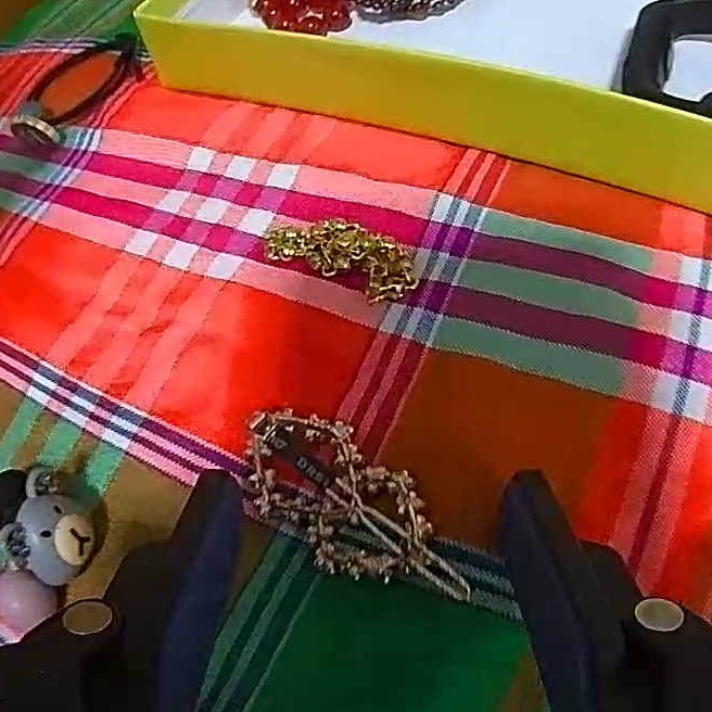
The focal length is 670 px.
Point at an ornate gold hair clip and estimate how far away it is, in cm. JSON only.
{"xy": [345, 510], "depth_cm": 13.2}
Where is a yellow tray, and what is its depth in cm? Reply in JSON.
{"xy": [546, 114], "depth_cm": 16.0}
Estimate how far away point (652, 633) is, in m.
0.07
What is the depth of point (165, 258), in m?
0.18
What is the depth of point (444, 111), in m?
0.18
